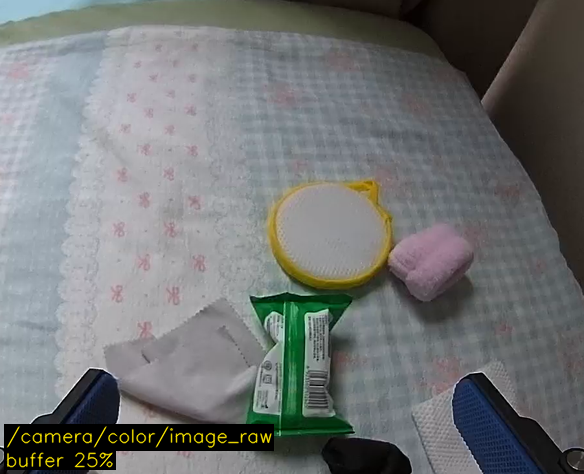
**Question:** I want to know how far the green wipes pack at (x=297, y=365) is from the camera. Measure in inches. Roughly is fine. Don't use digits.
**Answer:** Ten inches.

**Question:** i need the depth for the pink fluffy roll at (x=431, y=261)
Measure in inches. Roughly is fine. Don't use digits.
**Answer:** Thirteen inches.

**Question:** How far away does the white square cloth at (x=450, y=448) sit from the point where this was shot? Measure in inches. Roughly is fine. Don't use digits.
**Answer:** Eleven inches.

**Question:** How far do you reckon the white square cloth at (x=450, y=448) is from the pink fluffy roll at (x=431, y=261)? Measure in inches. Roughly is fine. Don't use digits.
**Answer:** Six inches.

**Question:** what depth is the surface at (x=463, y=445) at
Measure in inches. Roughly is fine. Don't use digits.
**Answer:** Eleven inches.

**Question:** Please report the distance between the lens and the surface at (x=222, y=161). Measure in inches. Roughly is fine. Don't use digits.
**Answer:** Fifteen inches.

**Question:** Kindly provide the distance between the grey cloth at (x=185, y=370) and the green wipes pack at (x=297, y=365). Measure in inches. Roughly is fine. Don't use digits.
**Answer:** Three inches.

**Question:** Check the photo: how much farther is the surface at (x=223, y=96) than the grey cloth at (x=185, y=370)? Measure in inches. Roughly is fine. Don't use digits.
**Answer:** Six inches.

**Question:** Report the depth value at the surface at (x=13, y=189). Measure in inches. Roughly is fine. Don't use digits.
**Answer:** Thirteen inches.

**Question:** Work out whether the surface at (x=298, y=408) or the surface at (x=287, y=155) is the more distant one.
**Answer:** The surface at (x=287, y=155).

